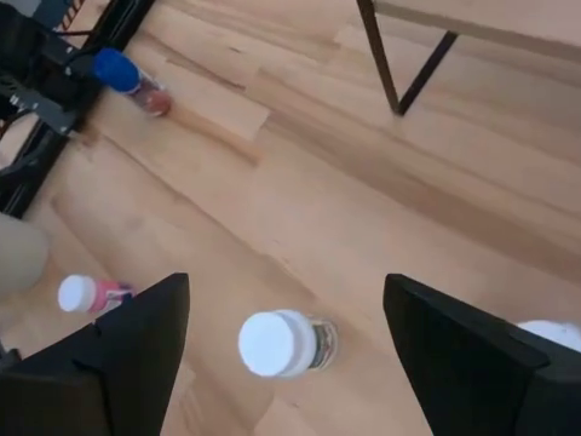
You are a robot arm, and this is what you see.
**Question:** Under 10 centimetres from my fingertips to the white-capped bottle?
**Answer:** No

